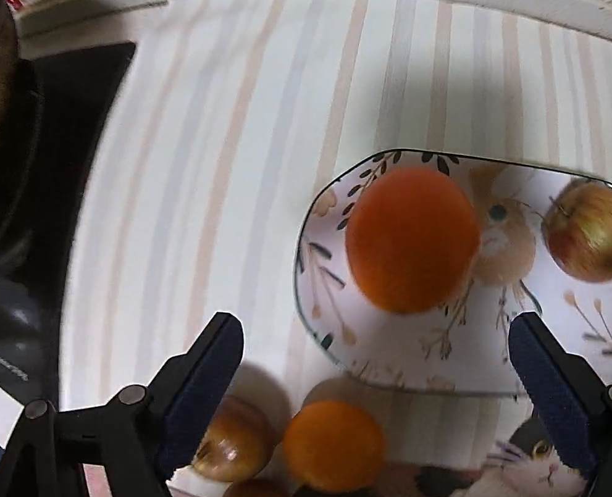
<question>what depth is the apple at (x=594, y=231) at</question>
<answer>17.9 cm</answer>
<question>Which has the larger depth value, the flower-patterned plate at (x=588, y=323) or point (x=104, y=58)?</question>
<answer>Point (x=104, y=58)</answer>
<question>Figure out whether point (x=513, y=174) or the black stove at (x=81, y=102) is nearer the camera.</question>
<answer>Point (x=513, y=174)</answer>
<question>how far away is point (x=271, y=291) from the camera in this shot</question>
<answer>27.5 cm</answer>
<question>depth from camera for point (x=185, y=459)</question>
<answer>7.6 cm</answer>
<question>What's the depth of point (x=457, y=52) in this frame?</question>
<answer>27.5 cm</answer>
<question>what depth is point (x=184, y=494) at</question>
<answer>26.5 cm</answer>
<question>How far into the scene is point (x=318, y=465), counting from the camera?</question>
<answer>20.4 cm</answer>
